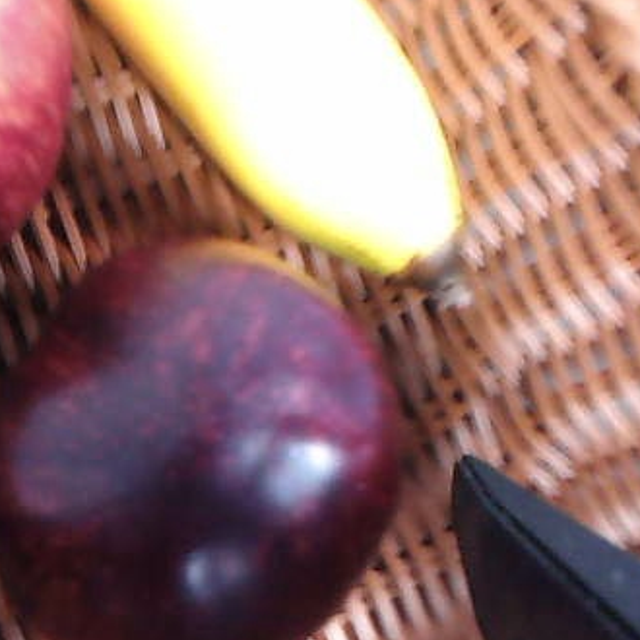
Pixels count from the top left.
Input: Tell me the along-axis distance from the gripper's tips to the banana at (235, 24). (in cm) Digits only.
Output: 4.3
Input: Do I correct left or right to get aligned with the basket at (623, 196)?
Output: right
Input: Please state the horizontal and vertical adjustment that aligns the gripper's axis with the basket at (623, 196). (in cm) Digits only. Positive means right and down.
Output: (6.4, -3.4)
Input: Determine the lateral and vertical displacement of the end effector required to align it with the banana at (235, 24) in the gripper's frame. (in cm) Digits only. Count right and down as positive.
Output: (0.3, -5.9)
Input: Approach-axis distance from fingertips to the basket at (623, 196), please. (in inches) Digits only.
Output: 1.2
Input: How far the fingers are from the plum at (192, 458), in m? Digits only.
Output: 0.024
